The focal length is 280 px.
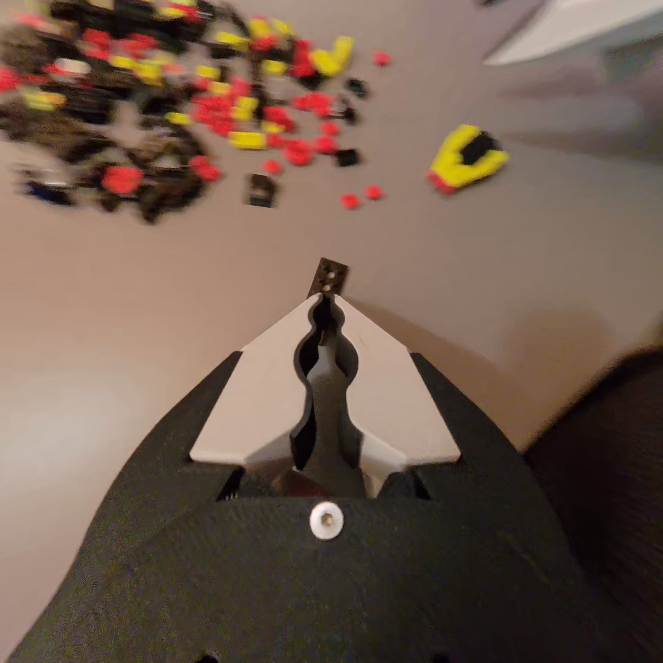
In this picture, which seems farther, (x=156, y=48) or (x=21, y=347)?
(x=156, y=48)

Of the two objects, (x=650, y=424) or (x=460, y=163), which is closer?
(x=650, y=424)

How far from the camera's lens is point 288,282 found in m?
0.157

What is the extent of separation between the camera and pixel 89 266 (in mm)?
148

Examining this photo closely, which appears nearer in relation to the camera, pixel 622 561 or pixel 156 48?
pixel 622 561

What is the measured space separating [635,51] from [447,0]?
15.0cm

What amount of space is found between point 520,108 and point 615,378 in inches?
7.40

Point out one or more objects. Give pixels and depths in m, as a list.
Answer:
- thin black studded plate (330, 277): 0.159 m

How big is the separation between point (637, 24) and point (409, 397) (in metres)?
0.168

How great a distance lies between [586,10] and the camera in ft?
0.358

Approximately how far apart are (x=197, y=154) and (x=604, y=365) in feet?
0.877

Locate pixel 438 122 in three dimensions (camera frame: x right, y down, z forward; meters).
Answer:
(0.071, -0.139, 0.185)

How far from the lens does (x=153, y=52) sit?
174mm

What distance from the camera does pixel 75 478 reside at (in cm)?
13.0

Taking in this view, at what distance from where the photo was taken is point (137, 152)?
0.155m

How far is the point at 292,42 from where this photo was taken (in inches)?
7.08

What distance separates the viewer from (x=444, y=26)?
0.657 ft

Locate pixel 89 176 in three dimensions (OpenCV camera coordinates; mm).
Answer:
(-129, -83, 149)
